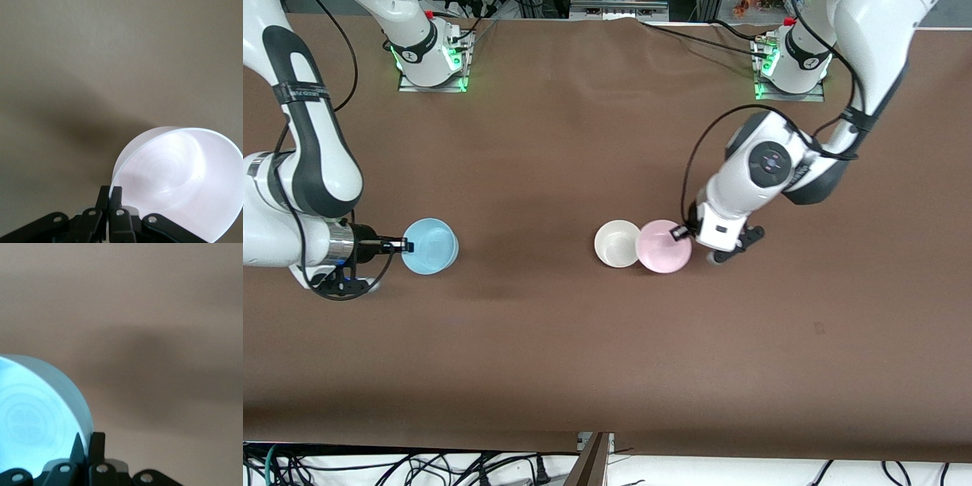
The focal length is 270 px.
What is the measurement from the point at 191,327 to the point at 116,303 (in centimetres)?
7.5

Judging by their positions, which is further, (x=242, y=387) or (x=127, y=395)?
(x=127, y=395)

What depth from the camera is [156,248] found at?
234mm

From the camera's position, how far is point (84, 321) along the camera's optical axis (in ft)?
0.913

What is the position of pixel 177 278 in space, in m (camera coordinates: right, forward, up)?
(0.050, 0.241, 0.078)

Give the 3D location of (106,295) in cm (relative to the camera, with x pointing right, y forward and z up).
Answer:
(-1.5, 26.1, 6.8)

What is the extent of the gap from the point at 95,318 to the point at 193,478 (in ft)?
0.736

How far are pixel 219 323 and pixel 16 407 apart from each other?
187mm

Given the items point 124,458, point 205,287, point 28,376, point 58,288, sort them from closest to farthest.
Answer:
point 28,376, point 205,287, point 58,288, point 124,458

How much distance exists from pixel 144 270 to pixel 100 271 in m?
0.042

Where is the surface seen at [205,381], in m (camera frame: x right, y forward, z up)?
(0.084, 0.276, -0.016)

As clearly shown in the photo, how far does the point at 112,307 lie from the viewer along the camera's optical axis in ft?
0.870

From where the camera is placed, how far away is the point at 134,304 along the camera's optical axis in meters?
0.259

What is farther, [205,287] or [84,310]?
[84,310]

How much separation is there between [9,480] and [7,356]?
0.217ft

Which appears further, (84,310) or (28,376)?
(84,310)

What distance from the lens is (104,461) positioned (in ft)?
0.424

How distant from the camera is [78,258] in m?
0.252

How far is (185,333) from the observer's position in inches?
10.22

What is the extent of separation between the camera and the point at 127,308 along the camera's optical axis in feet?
0.861

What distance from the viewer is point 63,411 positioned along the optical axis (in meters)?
0.178

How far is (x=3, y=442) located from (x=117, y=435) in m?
0.164

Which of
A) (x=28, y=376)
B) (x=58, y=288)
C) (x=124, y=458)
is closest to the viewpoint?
(x=28, y=376)
